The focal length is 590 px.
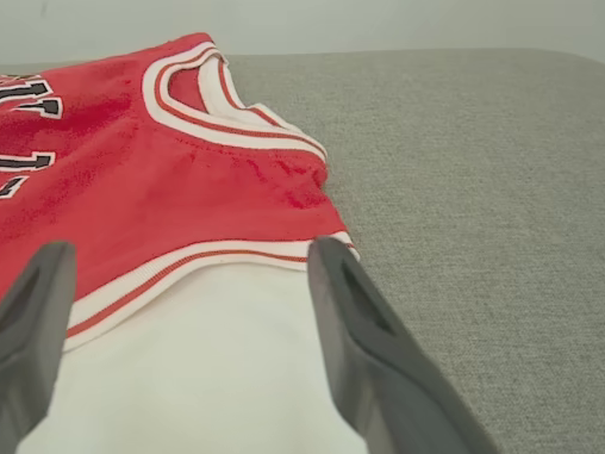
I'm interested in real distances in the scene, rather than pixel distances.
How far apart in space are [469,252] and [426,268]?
0.96 inches

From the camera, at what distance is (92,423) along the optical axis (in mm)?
175

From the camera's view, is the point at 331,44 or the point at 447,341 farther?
the point at 331,44

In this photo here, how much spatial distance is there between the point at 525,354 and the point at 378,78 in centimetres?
25.3

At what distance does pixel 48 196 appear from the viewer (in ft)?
0.83

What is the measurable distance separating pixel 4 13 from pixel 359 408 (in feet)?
2.02

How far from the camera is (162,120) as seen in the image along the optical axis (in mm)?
305

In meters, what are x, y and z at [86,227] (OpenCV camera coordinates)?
(-0.093, 0.000, 0.241)

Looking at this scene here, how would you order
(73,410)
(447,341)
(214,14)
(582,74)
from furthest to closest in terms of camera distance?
(214,14) → (582,74) → (447,341) → (73,410)

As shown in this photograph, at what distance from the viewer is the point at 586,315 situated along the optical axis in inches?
9.56

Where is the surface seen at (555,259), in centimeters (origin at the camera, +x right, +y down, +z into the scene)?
(10.7, 1.4, 26.8)

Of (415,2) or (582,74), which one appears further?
(415,2)

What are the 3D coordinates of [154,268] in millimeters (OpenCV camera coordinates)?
(-56, 16, 217)

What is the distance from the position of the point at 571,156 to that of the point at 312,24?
0.35 meters

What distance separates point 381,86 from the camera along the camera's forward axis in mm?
411

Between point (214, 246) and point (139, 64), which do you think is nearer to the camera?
point (214, 246)

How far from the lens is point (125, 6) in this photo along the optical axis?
0.58 metres

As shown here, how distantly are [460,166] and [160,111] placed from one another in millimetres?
163

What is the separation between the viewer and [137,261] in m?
0.22

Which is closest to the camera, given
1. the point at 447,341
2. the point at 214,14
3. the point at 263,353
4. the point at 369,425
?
the point at 369,425

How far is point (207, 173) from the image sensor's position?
0.28 metres

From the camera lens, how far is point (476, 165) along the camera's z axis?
12.78 inches

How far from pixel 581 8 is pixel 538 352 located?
0.55 metres
